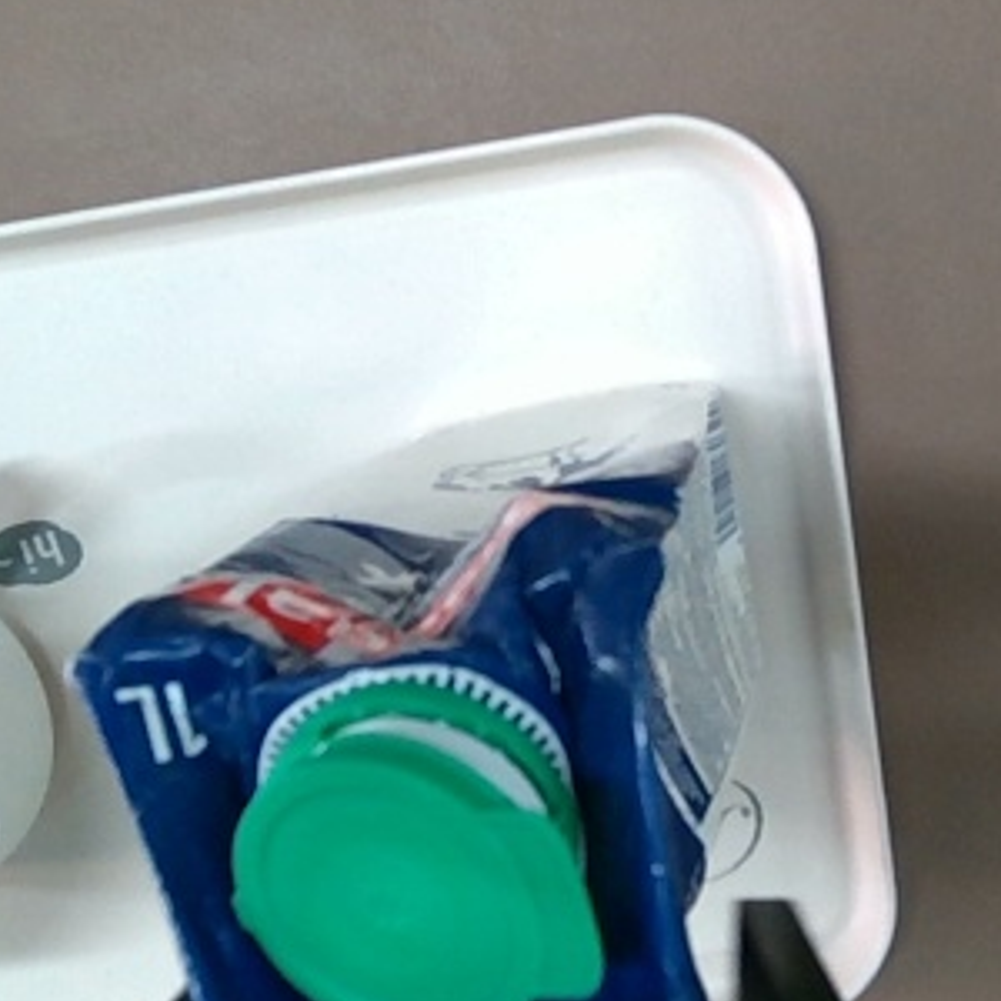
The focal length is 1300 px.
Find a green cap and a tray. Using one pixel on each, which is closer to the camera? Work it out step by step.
Green cap: at (408, 855), depth: about 9.6 cm
Tray: at (135, 378), depth: about 31.2 cm
Depths: 9.6 < 31.2
Answer: green cap
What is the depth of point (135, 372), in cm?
31.2
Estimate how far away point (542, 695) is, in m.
0.101
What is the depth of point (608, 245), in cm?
29.2
